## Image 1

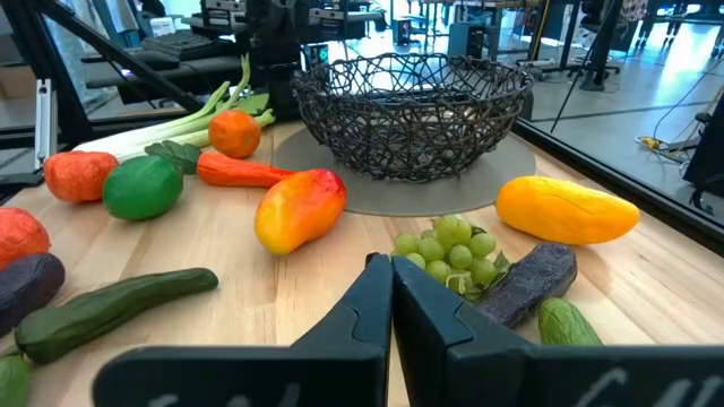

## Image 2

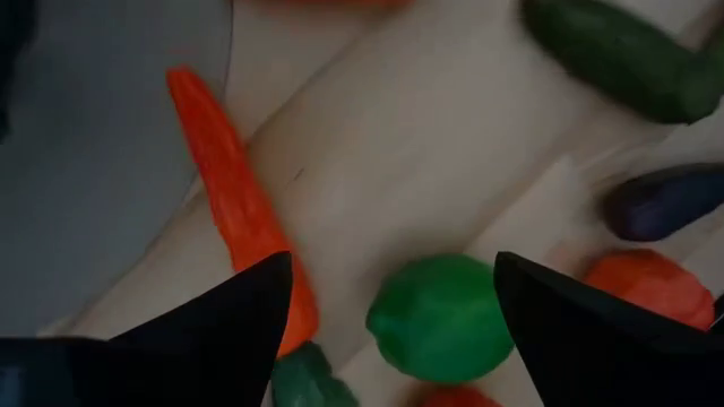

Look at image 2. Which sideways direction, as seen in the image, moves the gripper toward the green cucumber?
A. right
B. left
A
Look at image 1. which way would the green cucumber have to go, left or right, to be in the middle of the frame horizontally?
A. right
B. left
A
